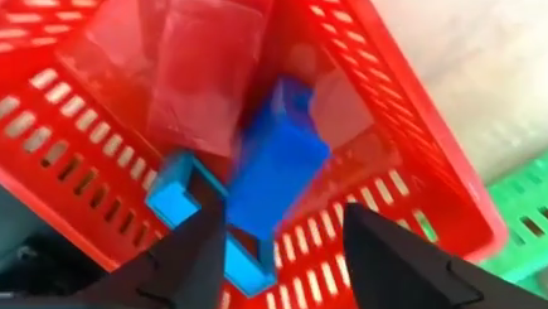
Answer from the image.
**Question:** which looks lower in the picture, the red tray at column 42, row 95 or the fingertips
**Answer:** The fingertips.

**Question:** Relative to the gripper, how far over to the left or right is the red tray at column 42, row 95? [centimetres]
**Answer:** Left by 8.4 centimetres.

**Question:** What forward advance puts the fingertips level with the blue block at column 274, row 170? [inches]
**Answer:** Approximately 0.7 inches.

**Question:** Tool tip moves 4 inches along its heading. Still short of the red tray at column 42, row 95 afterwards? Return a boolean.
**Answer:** False

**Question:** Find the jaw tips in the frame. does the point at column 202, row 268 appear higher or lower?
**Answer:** Lower.

